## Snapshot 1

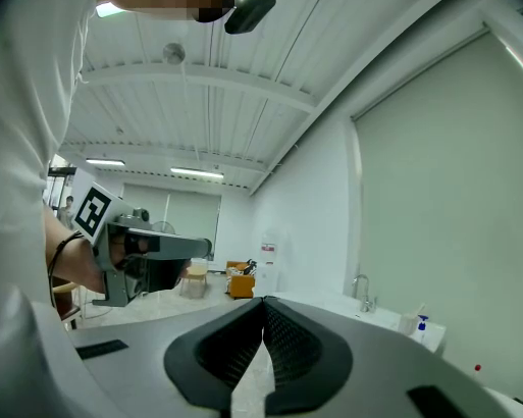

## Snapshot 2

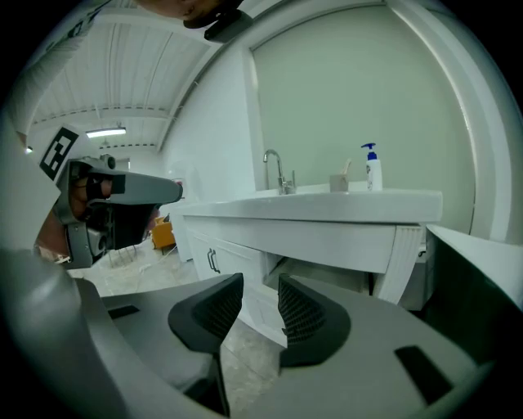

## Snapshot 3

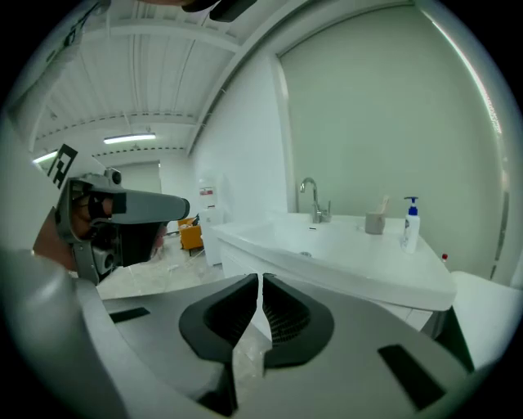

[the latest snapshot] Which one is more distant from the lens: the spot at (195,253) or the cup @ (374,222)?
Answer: The spot at (195,253) is farther.
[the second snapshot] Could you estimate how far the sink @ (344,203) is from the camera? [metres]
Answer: 0.19 m or so.
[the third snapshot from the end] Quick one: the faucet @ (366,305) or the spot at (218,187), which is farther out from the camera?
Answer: The spot at (218,187) is farther.
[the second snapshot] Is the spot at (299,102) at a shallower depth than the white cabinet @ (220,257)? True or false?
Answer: False.
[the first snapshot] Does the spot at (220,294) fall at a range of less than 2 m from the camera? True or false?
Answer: False.
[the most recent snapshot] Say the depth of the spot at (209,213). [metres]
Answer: Depth: 1.78 m.
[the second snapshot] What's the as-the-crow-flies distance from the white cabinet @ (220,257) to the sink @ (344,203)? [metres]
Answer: Straight line: 0.52 m.
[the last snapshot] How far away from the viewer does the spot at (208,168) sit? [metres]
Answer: I'd estimate 2.42 m.
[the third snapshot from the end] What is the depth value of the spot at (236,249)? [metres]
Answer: 4.20 m, roughly.
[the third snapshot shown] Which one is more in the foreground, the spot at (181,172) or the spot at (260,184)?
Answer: The spot at (260,184) sits closer.
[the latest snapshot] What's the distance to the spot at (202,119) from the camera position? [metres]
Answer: 2.18 m, roughly.
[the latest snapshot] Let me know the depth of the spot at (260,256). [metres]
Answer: About 0.44 m from the camera.
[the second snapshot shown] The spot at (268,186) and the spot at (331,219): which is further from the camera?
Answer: It's the spot at (268,186).
